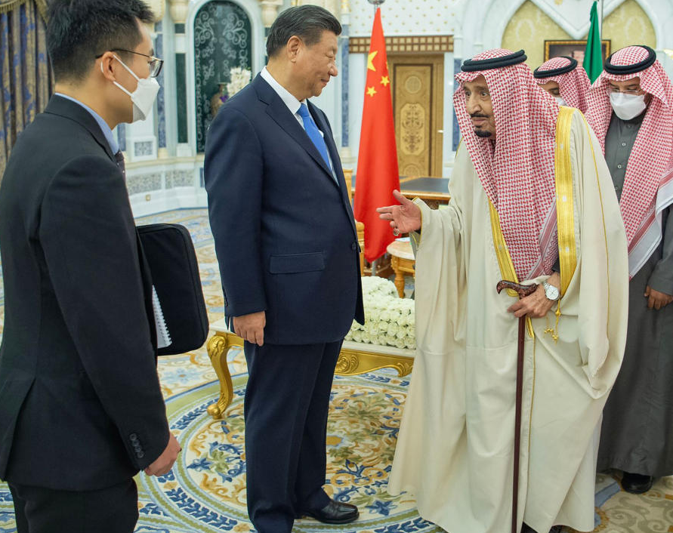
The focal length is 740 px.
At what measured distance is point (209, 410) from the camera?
11.4ft

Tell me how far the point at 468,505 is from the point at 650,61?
1.67 m

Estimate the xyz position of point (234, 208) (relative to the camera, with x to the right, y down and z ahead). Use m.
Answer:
(-0.28, -0.16, 2.06)

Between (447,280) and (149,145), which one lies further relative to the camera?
(149,145)

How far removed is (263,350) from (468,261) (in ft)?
2.47

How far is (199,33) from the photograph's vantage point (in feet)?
33.7

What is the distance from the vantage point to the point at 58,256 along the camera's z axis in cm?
119

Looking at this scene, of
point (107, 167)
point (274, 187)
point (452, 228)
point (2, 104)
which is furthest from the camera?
point (2, 104)

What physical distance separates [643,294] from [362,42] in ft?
27.7

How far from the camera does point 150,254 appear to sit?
1454mm

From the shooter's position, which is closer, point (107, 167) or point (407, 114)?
point (107, 167)

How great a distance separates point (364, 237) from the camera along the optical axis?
16.2 ft

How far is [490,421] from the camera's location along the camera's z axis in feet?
7.83

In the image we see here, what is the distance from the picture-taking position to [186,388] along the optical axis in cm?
390

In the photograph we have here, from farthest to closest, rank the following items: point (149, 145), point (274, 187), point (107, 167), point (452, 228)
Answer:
1. point (149, 145)
2. point (452, 228)
3. point (274, 187)
4. point (107, 167)

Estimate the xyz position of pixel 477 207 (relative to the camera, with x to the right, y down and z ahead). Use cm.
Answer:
(46, -19, 241)

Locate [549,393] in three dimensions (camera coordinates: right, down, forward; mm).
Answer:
(671, 401, 2342)

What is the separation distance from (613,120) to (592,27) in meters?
3.67

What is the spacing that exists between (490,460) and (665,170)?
1208mm

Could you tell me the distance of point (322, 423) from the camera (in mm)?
2542

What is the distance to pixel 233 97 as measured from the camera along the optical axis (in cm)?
219

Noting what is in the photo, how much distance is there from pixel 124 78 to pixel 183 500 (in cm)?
185

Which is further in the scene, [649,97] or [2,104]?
[2,104]
